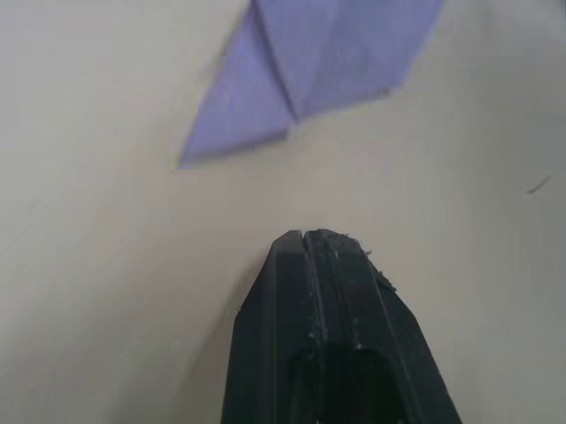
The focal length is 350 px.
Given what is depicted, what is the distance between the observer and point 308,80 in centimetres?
12.1

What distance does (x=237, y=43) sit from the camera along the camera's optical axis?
4.81 inches

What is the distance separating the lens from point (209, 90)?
114 mm

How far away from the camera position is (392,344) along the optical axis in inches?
2.25

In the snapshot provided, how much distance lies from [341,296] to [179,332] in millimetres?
46

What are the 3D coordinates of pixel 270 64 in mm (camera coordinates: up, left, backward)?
(47, 4, -111)

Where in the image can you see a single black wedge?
(332, 327)

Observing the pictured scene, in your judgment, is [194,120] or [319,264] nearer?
[319,264]

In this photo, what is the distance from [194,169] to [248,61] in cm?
4.4

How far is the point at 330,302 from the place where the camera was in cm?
6.4

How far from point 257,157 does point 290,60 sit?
1.53 inches

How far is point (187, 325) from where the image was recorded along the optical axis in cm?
8.8

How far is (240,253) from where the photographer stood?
0.099 m

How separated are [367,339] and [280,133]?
73 millimetres

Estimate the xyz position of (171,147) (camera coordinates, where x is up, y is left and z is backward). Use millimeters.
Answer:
(20, 34, -106)

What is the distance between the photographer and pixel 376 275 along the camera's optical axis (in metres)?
0.070

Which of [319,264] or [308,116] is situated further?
[308,116]
